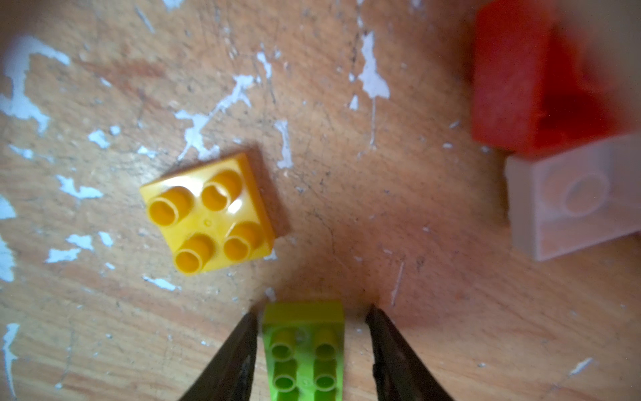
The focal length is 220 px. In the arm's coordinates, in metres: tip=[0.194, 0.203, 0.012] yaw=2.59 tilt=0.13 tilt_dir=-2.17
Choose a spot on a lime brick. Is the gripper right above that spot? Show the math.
Lime brick: pixel (304, 346)
Where the gripper would land: (315, 323)
Gap right in the image ≈ -0.003 m
Gap up in the image ≈ -0.002 m
Image right, in the arm's axes = (cos(yaw), sin(yaw)) = (cos(2.59), sin(2.59)) = (-0.852, 0.524)
Image up, in the arm's axes = (-sin(yaw), cos(yaw)) = (-0.524, -0.852)
Move = gap right × image right + gap up × image up = -0.003 × (-0.852, 0.524) + (-0.002) × (-0.524, -0.852) = (0.004, 0.000) m
Goal = tip + move = (0.194, 0.203) + (0.004, 0.000) = (0.198, 0.203) m
Distance to move = √(0.004² + 0.000²) = 0.004 m
Lined up (within 0.02 m)? 0.004 < 0.02, so yes
